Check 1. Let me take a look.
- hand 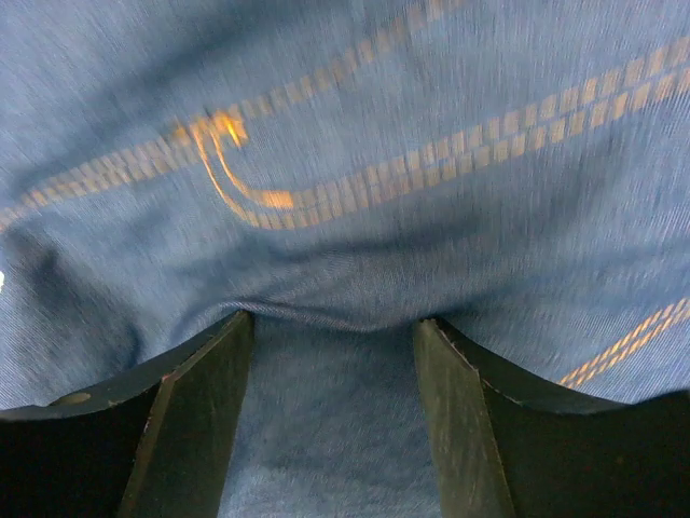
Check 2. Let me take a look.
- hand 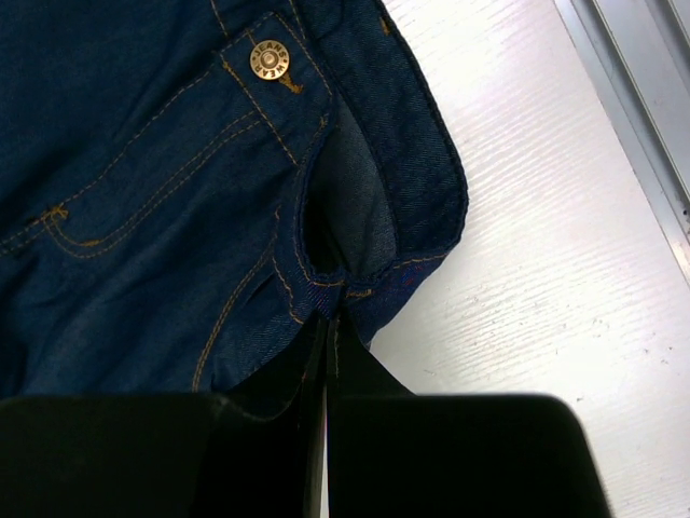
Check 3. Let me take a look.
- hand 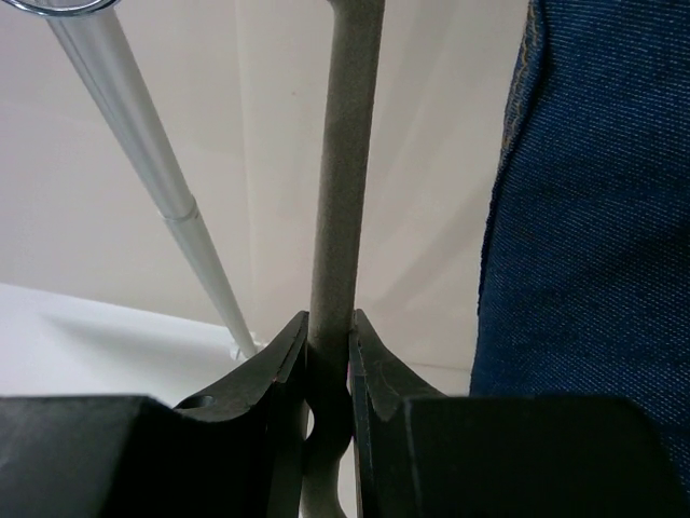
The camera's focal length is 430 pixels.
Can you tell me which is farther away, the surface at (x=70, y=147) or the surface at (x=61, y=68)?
surface at (x=70, y=147)
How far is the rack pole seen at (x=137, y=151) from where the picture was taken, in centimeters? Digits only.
17.6
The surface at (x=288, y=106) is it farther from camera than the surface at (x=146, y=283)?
no
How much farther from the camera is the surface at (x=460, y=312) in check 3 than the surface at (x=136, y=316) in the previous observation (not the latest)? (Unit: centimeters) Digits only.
43.3
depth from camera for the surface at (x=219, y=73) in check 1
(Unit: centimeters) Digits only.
12.9
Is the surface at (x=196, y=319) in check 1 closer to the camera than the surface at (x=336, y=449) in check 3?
no
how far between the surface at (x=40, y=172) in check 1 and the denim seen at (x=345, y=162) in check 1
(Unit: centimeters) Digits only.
10.5
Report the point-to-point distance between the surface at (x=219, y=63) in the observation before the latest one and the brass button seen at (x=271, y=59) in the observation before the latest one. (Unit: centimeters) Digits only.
3.1
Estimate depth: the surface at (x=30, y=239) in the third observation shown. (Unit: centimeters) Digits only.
75.3
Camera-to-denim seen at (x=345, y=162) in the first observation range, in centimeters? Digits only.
13.1
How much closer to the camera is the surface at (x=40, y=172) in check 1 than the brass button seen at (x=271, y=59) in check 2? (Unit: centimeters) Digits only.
8.6
